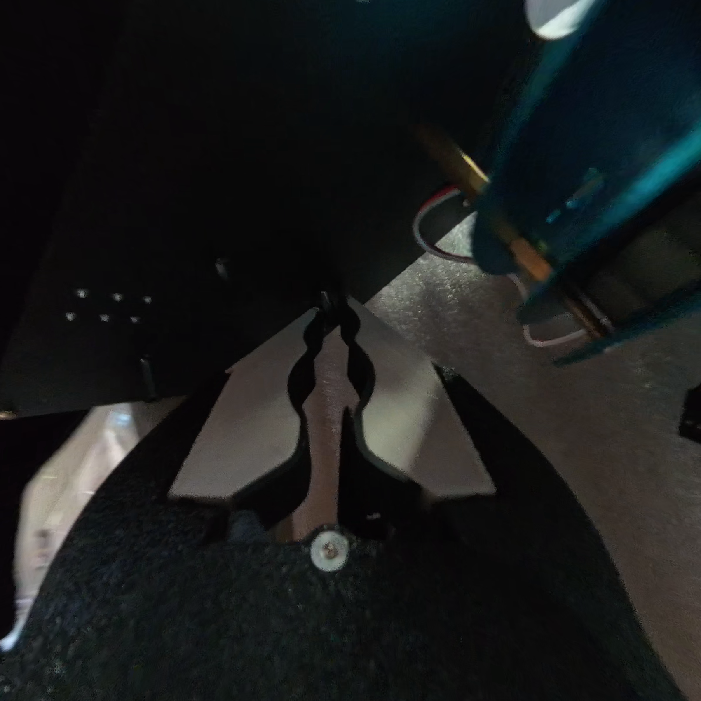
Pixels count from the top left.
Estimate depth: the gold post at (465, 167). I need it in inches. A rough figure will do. 3 inches
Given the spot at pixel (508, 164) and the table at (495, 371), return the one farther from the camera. the table at (495, 371)
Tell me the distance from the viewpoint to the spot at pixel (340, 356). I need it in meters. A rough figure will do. 0.18 meters
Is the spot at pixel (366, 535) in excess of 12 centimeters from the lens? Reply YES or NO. YES
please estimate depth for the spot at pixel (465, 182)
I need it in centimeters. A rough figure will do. 8 centimeters
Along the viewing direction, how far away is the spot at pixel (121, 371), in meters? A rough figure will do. 0.12 meters
